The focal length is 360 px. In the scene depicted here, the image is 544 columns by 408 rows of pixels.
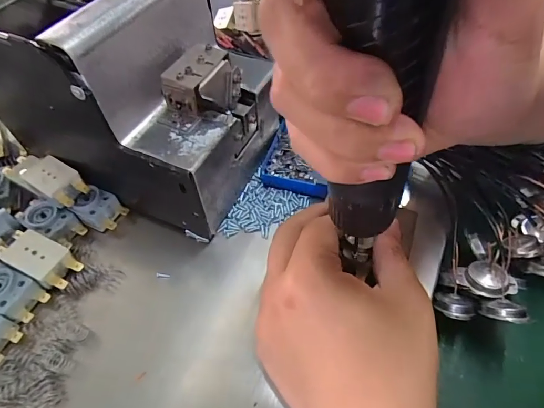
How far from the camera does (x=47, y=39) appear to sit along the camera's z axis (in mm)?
182

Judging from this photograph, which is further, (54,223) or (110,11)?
(54,223)

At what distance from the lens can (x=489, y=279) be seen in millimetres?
232

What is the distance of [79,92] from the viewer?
0.195 m

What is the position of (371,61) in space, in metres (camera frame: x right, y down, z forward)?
(0.026, -0.038, 0.096)

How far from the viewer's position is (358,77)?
97mm

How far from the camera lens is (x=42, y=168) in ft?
0.902

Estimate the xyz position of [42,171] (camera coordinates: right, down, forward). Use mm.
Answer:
(-174, -25, 274)

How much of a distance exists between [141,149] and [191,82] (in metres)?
0.052

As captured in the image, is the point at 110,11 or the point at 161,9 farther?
the point at 161,9

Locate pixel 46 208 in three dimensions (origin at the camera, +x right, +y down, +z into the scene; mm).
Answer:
(-172, 3, 277)

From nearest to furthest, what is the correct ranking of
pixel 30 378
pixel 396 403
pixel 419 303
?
pixel 396 403, pixel 419 303, pixel 30 378

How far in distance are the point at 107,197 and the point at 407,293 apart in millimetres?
227

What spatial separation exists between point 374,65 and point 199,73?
0.159m

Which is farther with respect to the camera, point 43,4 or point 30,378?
point 43,4

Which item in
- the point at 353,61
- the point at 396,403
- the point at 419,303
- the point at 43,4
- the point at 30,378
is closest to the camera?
the point at 353,61

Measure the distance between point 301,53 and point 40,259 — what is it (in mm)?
237

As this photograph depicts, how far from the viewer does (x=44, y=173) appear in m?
0.272

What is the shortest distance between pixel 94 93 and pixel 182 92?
50mm

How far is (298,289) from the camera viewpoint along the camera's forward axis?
0.170 meters

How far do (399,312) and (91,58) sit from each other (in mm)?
203

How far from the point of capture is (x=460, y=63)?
4.23 inches

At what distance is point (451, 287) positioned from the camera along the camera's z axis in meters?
0.245
